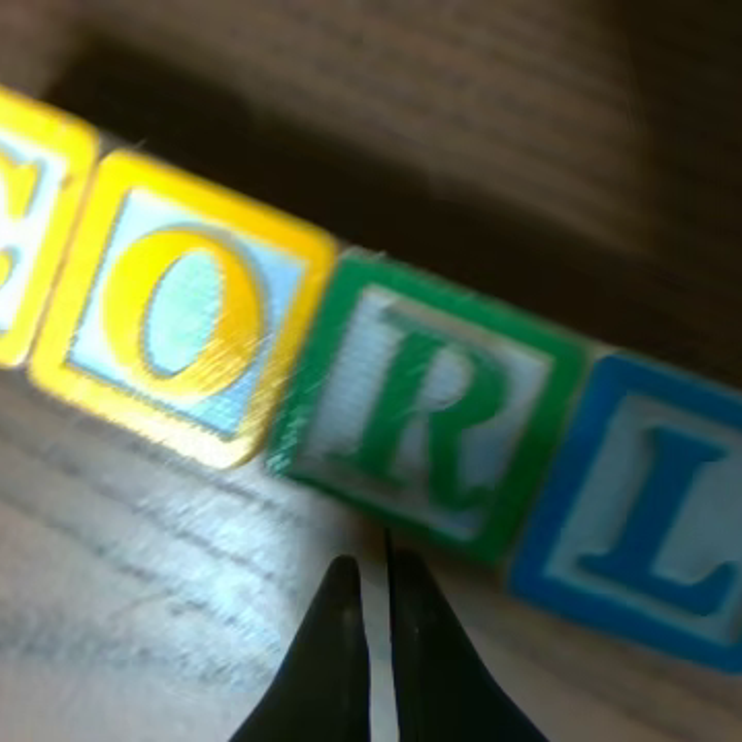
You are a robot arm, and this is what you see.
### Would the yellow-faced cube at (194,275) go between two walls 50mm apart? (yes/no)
yes

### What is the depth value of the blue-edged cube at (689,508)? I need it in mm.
around 74mm

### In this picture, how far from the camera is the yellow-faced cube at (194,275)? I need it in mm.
around 78mm

